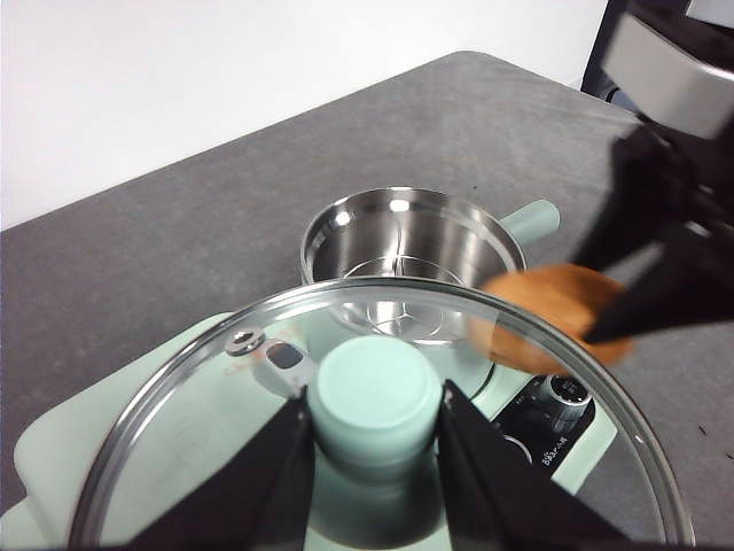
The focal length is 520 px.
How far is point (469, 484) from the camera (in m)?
0.089
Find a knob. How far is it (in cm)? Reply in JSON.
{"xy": [564, 398], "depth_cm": 37.6}
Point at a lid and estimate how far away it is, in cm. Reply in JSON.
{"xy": [296, 412], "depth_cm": 10.3}
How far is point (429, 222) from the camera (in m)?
0.425
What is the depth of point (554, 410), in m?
0.372
